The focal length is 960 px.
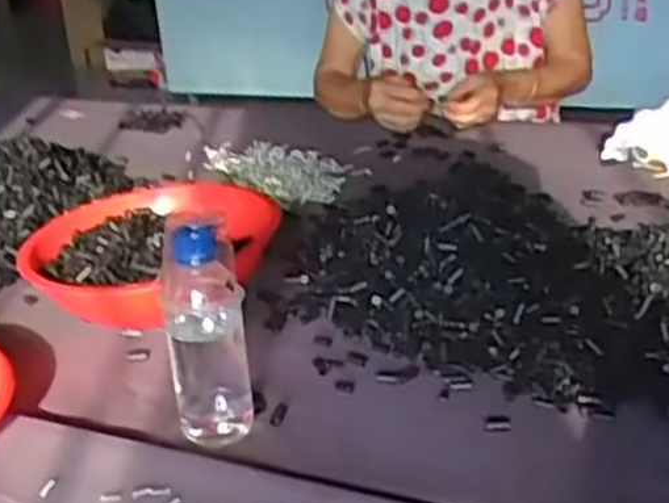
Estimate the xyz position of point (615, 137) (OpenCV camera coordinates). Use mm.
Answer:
(353, -143, 1203)

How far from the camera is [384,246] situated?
937 millimetres

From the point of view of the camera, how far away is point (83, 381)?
83.2 cm

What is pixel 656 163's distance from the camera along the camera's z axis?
1155 mm

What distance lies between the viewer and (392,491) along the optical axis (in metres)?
0.658

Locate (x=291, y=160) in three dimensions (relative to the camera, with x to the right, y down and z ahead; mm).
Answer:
(-59, -123, 1301)

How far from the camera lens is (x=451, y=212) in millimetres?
926

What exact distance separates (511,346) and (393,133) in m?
0.607

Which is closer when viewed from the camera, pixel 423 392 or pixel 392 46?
pixel 423 392

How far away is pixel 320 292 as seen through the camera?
3.107 feet

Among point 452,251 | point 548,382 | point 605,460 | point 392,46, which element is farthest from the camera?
point 392,46

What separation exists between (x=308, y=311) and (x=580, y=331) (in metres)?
0.264

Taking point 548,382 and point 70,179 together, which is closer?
point 548,382

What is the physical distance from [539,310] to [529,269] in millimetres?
65

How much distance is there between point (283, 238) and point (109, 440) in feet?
1.439

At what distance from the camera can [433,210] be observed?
94.8 centimetres

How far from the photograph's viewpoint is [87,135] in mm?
1569

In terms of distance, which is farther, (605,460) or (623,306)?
(623,306)

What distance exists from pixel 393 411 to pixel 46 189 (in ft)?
1.965

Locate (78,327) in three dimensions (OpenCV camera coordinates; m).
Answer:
(-0.247, 0.074, 0.922)

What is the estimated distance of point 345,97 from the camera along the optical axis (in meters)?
1.474

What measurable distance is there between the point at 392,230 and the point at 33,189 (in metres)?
0.471

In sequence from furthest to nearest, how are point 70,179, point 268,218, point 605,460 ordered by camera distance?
point 70,179 → point 268,218 → point 605,460
